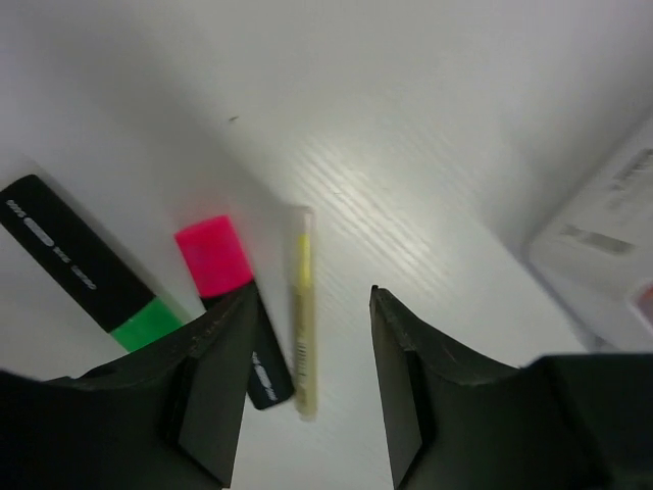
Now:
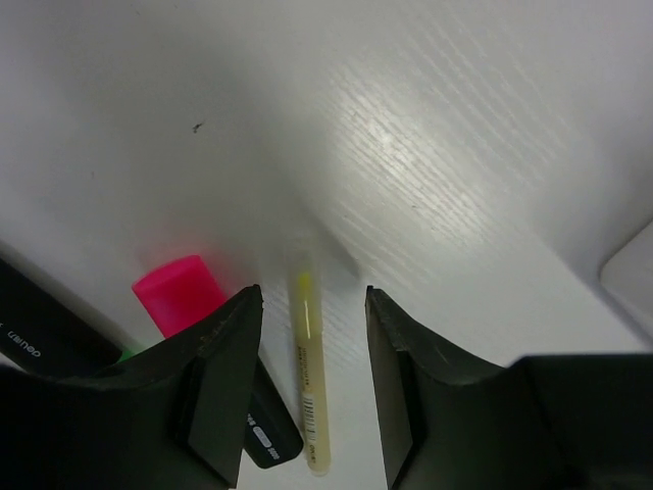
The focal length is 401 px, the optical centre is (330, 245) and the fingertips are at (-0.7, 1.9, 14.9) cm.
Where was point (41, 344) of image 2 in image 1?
[95, 279]
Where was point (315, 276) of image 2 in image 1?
[313, 238]
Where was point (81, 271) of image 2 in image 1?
[130, 221]
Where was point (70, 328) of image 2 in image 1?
[119, 268]
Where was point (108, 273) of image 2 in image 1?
[151, 226]
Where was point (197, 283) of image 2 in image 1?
[226, 232]
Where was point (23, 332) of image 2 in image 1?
[83, 267]
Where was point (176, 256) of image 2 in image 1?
[208, 215]
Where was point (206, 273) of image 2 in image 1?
[232, 228]
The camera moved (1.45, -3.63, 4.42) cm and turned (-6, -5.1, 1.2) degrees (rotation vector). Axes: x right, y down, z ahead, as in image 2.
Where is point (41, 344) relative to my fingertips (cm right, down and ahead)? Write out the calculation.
Match in image 1: (95, 279)
Lens distortion: small
With the camera's turn undone = (95, 279) rotated by (6, 5.1, -1.2) degrees = (142, 241)
Shift in y = 241 − 344 = -103 px
Pixels from centre = 241 − 245 = -4 px
Depth = (focal length × move down − pixels from centre × move ahead) ÷ shift = (401 × (-3.63) − (-4) × 4.42) ÷ (-103) = (-1455.63 − (-17.68)) ÷ (-103) = -1437.95 ÷ (-103) = 14.0 cm
Right of the camera = (x − centre x) × depth ÷ focal length = (41 − 330) × 14.0 ÷ 401 = -10.1 cm
Down from the camera = (y − centre y) × depth ÷ focal length = (344 − 245) × 14.0 ÷ 401 = 3.5 cm
Offset = (right, down, depth) − fingertips = (-10.1, 3.5, 14.0) − (-0.7, 1.9, 14.9) = (-9.4, 1.6, -0.9) cm
Between the fingers? no
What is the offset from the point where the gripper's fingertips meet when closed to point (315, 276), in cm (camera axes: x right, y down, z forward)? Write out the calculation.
Match in image 1: (313, 238)
Lens distortion: small
With the camera's turn undone = (313, 238) rotated by (6, 5.1, -1.2) degrees = (348, 196)
Shift in y = 196 − 276 = -80 px
Pixels from centre = 196 − 245 = -49 px
Depth = (focal length × move down − pixels from centre × move ahead) ÷ shift = (401 × (-3.63) − (-49) × 4.42) ÷ (-80) = (-1455.63 − (-216.58)) ÷ (-80) = -1239.05 ÷ (-80) = 15.5 cm
Right of the camera = (x − centre x) × depth ÷ focal length = (315 − 330) × 15.5 ÷ 401 = -0.6 cm
Down from the camera = (y − centre y) × depth ÷ focal length = (276 − 245) × 15.5 ÷ 401 = 1.2 cm
Offset = (right, down, depth) − fingertips = (-0.6, 1.2, 15.5) − (-0.7, 1.9, 14.9) = (0.1, -0.7, 0.6) cm
Between the fingers? maybe
